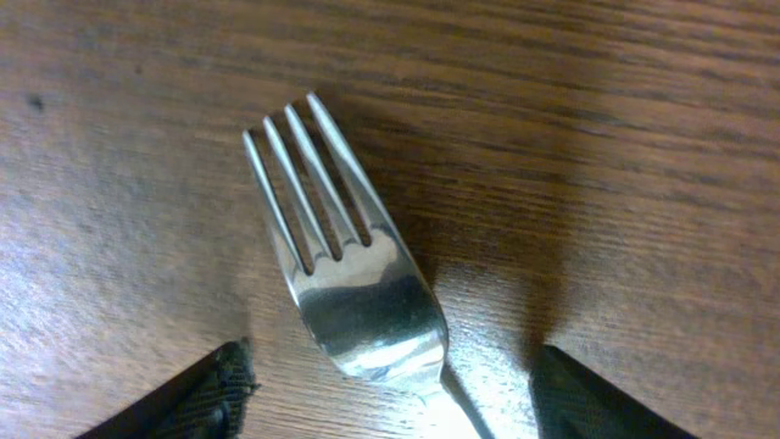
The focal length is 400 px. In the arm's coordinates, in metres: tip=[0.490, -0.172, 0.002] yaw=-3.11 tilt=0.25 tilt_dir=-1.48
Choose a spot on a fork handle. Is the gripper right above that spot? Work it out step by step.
Fork handle: at (445, 401)
Where the gripper would land: (385, 363)
Gap right in the picture ≈ 0.017 m
Gap up in the picture ≈ -0.016 m
Picture right, in the arm's axes = (cos(yaw), sin(yaw)) = (cos(-3.11), sin(-3.11)) = (-1.000, -0.032)
Picture up, in the arm's axes = (-sin(yaw), cos(yaw)) = (0.032, -1.000)
Move = gap right * picture right + gap up * picture up = 0.017 * (-1.000, -0.032) + (-0.016) * (0.032, -1.000) = (-0.018, 0.015) m
Target = tip + move = (0.490, -0.172) + (-0.018, 0.015) = (0.472, -0.157) m
Length of the move = sqrt((-0.018)^2 + 0.015^2) = 0.023 m
Lined up (within 0.02 m)? 0.023 >= 0.02, so no
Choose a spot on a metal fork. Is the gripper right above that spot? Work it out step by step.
Metal fork: at (363, 299)
Where the gripper would land: (385, 363)
Gap right in the picture ≈ -0.003 m
Gap up in the picture ≈ 0.020 m
Picture right, in the arm's axes = (cos(yaw), sin(yaw)) = (cos(-3.11), sin(-3.11)) = (-1.000, -0.032)
Picture up, in the arm's axes = (-sin(yaw), cos(yaw)) = (0.032, -1.000)
Move = gap right * picture right + gap up * picture up = -0.003 * (-1.000, -0.032) + 0.020 * (0.032, -1.000) = (0.004, -0.020) m
Target = tip + move = (0.490, -0.172) + (0.004, -0.020) = (0.494, -0.192) m
Length of the move = sqrt(0.004^2 + (-0.020)^2) = 0.02040 m
Lined up (within 0.02 m)? 0.02040 >= 0.02, so no
